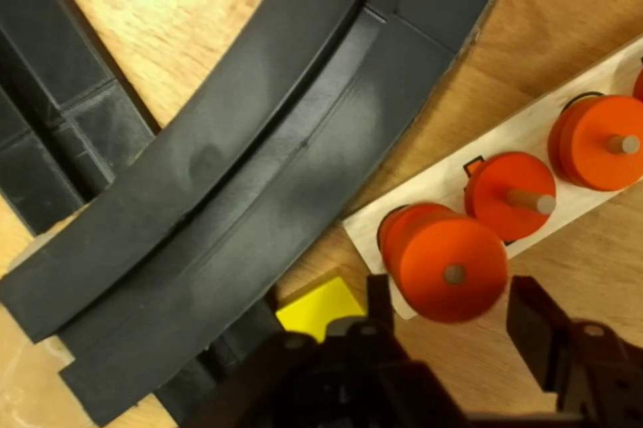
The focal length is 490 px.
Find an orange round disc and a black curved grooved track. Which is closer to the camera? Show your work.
Orange round disc: at (615, 115), depth ≈ 18.8 cm
Black curved grooved track: at (268, 67), depth ≈ 16.4 cm
Compare the depths: 16.4 < 18.8
Closer: black curved grooved track
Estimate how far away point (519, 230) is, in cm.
20.4
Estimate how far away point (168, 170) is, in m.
0.167
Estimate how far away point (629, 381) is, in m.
0.098
